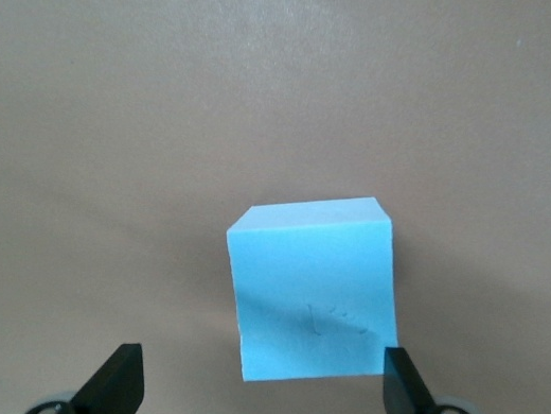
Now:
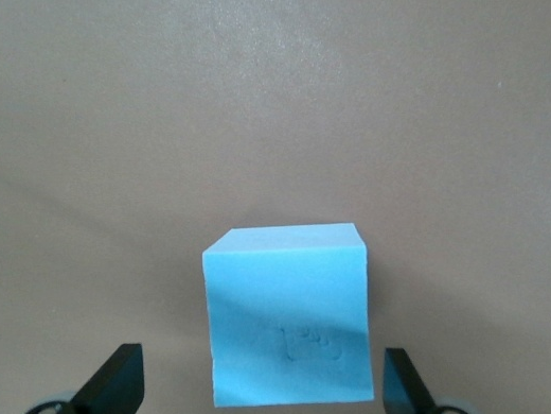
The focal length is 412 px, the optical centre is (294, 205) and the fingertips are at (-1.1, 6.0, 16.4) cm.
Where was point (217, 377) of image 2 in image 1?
[245, 352]
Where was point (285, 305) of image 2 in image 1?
[311, 281]
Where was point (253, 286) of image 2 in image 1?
[277, 262]
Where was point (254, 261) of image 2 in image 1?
[277, 237]
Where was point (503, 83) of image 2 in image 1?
[523, 40]
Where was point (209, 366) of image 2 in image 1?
[236, 341]
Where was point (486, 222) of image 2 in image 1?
[507, 186]
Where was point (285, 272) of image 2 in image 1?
[309, 247]
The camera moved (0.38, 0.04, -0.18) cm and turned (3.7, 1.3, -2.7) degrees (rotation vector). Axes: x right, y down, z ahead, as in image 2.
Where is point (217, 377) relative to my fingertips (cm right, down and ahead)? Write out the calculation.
In image 1: (245, 352)
Lens distortion: small
With the camera's turn undone = (245, 352) rotated by (-3.7, -1.3, 2.7) degrees = (226, 380)
Disparity in x = 226 - 217 = 9 px, too small to triangulate
Depth: about 15.1 cm
Right of the camera = (x - centre x) * depth / focal length = (217 - 294) * 15.1 / 412 = -2.8 cm
Down from the camera = (y - centre y) * depth / focal length = (377 - 205) * 15.1 / 412 = 6.3 cm
Offset = (right, down, depth) - fingertips = (-2.8, 6.3, 15.1) - (-1.1, 6.0, 16.4) = (-1.7, 0.3, -1.3) cm
Would the fingertips close on that exact spot? yes
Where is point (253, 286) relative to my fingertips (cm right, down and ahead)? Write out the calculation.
In image 1: (277, 262)
Lens distortion: small
With the camera's turn undone = (277, 262) rotated by (-3.7, -1.3, 2.7) degrees = (264, 288)
Disparity in x = 264 - 253 = 11 px
Pixels from centre = 264 - 294 = -30 px
Depth = (focal length * move right - pixels from centre * move ahead) / disparity = (412 * 0.38 - (-30) * (-0.18)) / 11 = (156.56 - 5.4) / 11 = 151.16 / 11 = 13.7 cm
Right of the camera = (x - centre x) * depth / focal length = (253 - 294) * 13.7 / 412 = -1.4 cm
Down from the camera = (y - centre y) * depth / focal length = (286 - 205) * 13.7 / 412 = 2.7 cm
Offset = (right, down, depth) - fingertips = (-1.4, 2.7, 13.7) - (-1.1, 6.0, 16.4) = (-0.3, -3.3, -2.7) cm
Would the fingertips close on that exact spot? no
